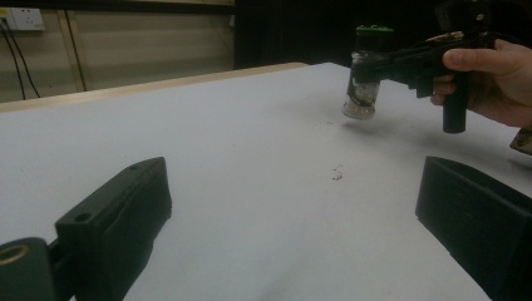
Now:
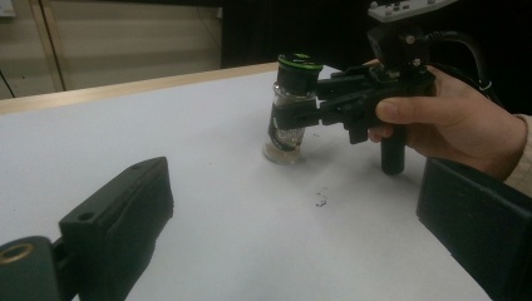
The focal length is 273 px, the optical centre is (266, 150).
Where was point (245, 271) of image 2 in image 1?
[269, 226]
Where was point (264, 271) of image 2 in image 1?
[286, 227]
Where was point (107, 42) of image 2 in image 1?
[126, 51]
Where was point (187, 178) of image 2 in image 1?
[213, 155]
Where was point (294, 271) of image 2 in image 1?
[313, 227]
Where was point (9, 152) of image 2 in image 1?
[58, 135]
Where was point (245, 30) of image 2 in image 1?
[256, 36]
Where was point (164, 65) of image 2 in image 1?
[180, 73]
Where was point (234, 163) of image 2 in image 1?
[254, 144]
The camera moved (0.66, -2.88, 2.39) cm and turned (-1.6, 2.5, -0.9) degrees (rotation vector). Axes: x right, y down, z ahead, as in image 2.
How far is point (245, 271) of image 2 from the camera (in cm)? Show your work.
Match in image 1: (269, 226)
Lens distortion: small
Without the rotation = (269, 226) rotated by (1.6, -2.5, 0.9) degrees = (256, 218)
Disparity in y = 218 - 271 = -53 px
Pixels from centre = 218 - 150 = 68 px
Depth = (focal length * move down - pixels from centre * move ahead) / disparity = (273 * (-2.88) - 68 * 2.39) / (-53) = (-786.24 - 162.52) / (-53) = -948.76 / (-53) = 17.9 cm
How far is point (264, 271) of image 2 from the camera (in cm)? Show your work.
Match in image 1: (286, 227)
Lens distortion: small
Without the rotation = (286, 227) rotated by (1.6, -2.5, 0.9) degrees = (273, 219)
Disparity in y = 219 - 271 = -52 px
Pixels from centre = 219 - 150 = 69 px
Depth = (focal length * move down - pixels from centre * move ahead) / disparity = (273 * (-2.88) - 69 * 2.39) / (-52) = (-786.24 - 164.91) / (-52) = -951.15 / (-52) = 18.3 cm
